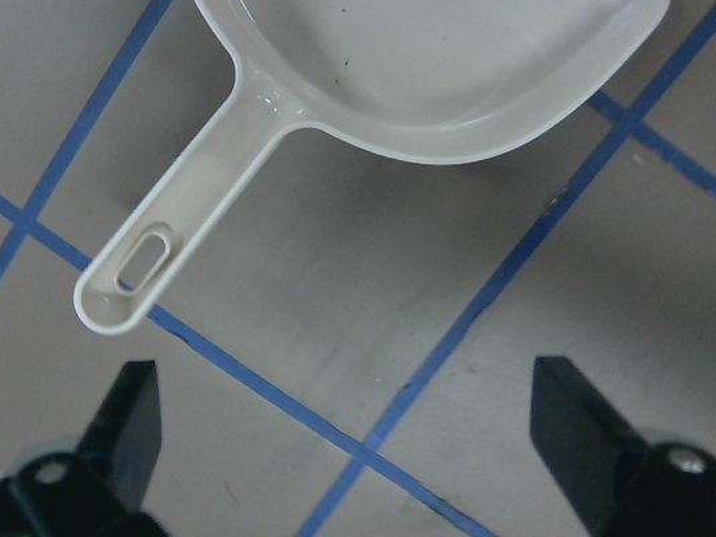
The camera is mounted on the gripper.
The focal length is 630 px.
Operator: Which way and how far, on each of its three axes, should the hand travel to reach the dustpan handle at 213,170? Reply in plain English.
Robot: Expressed in the hand's own frame, the displacement to the dustpan handle at 213,170 is 52 millimeters left, 33 millimeters up and 124 millimeters forward.
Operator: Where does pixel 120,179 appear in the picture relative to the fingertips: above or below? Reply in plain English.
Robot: Pixel 120,179 appears above the fingertips in the picture.
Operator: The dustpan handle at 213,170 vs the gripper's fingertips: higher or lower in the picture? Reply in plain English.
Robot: The dustpan handle at 213,170 is higher in the picture.
